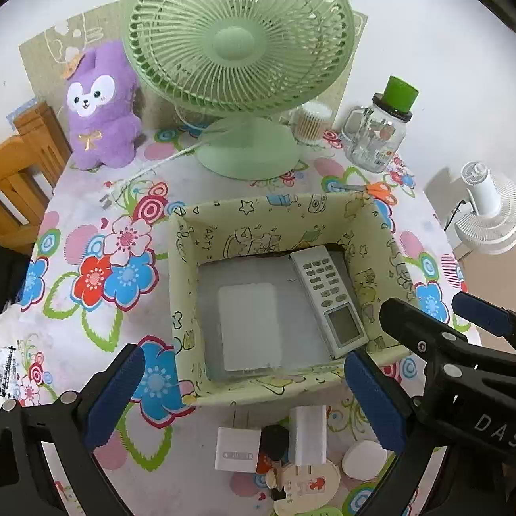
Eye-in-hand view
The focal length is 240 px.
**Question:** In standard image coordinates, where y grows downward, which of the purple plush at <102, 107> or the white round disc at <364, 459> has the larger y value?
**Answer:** The white round disc

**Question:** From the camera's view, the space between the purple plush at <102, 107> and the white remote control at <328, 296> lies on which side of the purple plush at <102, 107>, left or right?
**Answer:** Right

